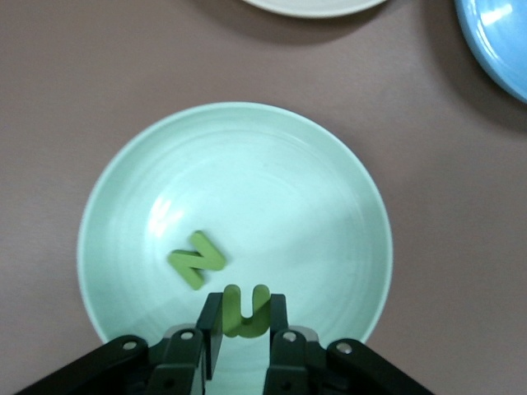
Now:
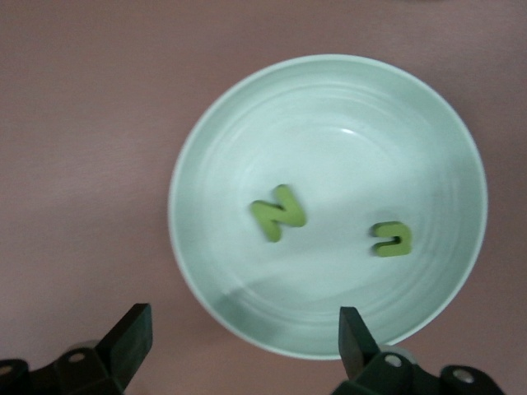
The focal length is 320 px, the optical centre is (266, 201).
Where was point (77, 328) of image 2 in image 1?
out of view
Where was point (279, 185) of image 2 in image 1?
[195, 232]
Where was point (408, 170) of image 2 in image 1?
[317, 200]
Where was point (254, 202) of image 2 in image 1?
[172, 252]
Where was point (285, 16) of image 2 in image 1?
[179, 72]
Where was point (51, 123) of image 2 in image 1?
out of view
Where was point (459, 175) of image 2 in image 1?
[360, 198]
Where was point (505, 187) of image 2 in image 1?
[407, 203]
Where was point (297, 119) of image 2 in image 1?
[203, 165]
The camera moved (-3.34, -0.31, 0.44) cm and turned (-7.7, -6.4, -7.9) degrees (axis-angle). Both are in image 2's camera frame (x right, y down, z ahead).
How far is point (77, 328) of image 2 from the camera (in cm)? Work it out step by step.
In image 1: out of view, so can't triangulate
Depth by eye ≈ 25.9 cm
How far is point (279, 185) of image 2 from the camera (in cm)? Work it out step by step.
In image 1: (195, 232)
Lens distortion: small
Corrected for the turn = (195, 232) rotated by (7.7, 6.4, 7.9) degrees = (231, 181)
Disparity in x = 231 - 279 = -48 px
Pixels from centre = 231 - 266 = -35 px
Depth = (focal length × move right - pixels from centre × move ahead) / disparity = (320 × (-3.34) - (-35) × 0.44) / (-48) = (-1068.8 - (-15.4)) / (-48) = -1053.4 / (-48) = 21.9 cm
